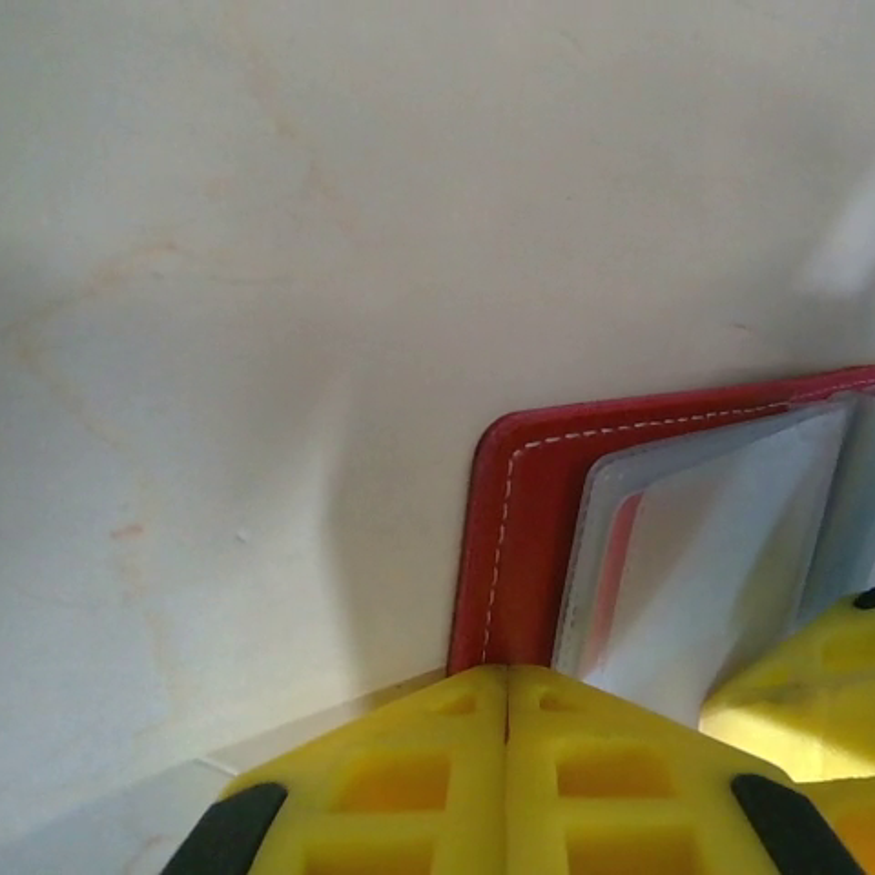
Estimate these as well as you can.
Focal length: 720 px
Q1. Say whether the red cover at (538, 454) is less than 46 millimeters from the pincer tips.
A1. yes

